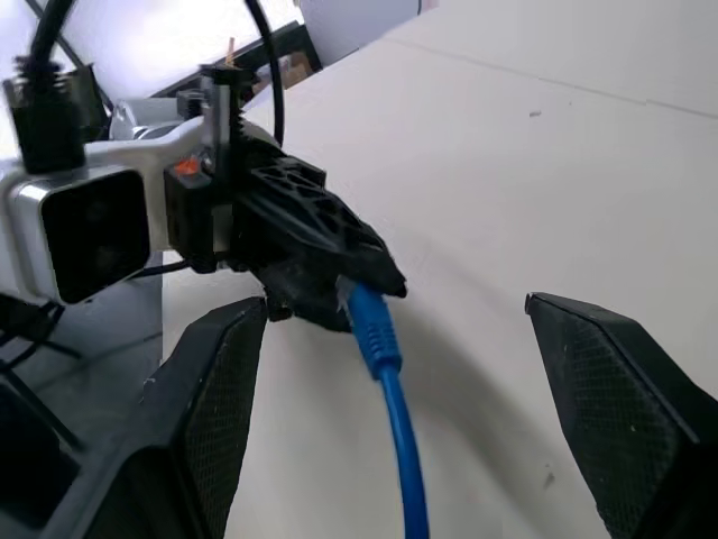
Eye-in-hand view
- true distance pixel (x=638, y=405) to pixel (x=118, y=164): 17.0 cm
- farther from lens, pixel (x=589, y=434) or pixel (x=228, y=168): pixel (x=228, y=168)
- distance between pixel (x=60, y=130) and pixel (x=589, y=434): 16.5 cm
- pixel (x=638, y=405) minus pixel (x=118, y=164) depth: -9.7 cm
